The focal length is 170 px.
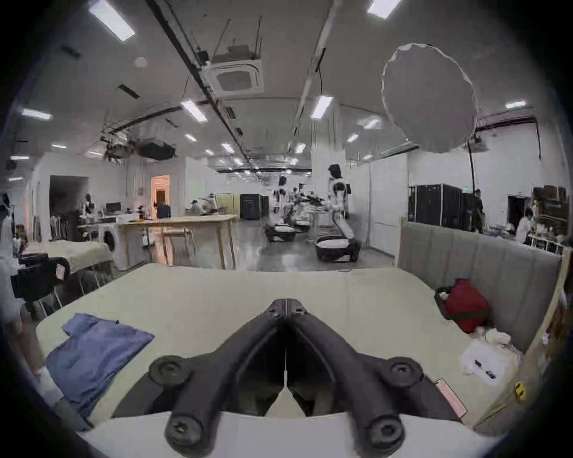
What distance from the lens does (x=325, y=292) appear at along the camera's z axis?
2.688 feet

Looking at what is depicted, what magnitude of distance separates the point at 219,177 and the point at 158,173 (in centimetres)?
313.5

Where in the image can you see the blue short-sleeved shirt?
[92,350]

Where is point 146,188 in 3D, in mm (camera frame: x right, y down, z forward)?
(-6362, -1868, 5840)

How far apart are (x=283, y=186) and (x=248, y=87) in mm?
2327

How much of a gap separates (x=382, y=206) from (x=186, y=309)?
10.465ft

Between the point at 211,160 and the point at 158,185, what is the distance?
9.742 feet

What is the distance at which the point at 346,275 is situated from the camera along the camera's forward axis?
1.023 m

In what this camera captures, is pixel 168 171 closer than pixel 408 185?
No

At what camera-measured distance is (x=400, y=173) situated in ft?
7.394

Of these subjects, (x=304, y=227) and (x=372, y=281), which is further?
(x=304, y=227)

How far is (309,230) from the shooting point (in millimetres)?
5013

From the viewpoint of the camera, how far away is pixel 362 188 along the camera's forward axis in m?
3.391

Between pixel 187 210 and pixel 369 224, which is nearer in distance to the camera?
pixel 369 224

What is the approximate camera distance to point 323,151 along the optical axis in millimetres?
5610

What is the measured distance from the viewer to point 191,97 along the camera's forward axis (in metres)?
3.263

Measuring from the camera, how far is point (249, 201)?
8104 millimetres

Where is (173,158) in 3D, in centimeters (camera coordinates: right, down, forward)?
(-485.3, -302.3, 579.7)
